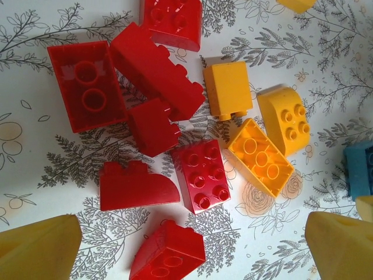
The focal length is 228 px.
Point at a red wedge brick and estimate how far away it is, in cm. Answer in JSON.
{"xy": [167, 252], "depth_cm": 14.0}
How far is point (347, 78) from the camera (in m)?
0.253
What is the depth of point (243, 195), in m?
0.201
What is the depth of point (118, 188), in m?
0.128
